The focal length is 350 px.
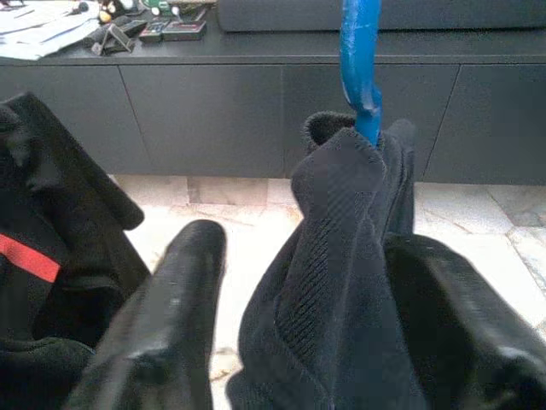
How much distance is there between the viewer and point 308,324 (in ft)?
0.254

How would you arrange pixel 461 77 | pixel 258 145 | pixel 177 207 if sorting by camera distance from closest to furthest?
1. pixel 461 77
2. pixel 258 145
3. pixel 177 207

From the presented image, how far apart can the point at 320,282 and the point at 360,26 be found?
5.8 cm

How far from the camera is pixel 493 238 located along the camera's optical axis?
1.081m

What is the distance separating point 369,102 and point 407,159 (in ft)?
0.145

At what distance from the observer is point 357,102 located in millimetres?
86

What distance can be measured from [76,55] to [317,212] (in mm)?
934

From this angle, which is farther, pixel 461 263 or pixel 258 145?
pixel 258 145

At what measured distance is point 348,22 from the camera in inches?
3.02

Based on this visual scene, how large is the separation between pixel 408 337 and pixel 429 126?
2.819ft

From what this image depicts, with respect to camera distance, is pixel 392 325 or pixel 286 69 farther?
pixel 286 69

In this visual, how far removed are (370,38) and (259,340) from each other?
78mm

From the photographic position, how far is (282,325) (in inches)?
3.09

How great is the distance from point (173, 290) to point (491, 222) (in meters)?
1.290

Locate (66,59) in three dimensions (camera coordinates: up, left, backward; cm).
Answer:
(33.9, 49.1, -80.4)

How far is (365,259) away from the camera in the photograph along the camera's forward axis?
90 millimetres

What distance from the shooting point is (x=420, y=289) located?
0.078 meters

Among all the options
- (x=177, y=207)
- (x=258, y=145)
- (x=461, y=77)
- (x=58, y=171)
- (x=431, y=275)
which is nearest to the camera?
(x=431, y=275)

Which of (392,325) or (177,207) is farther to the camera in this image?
(177,207)

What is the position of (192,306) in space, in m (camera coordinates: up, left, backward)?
(-0.019, 0.016, -0.066)

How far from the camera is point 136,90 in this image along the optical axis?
847 millimetres

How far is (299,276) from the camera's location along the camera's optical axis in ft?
0.266

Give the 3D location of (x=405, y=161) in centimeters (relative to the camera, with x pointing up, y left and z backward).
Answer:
(1.5, -4.5, -12.1)
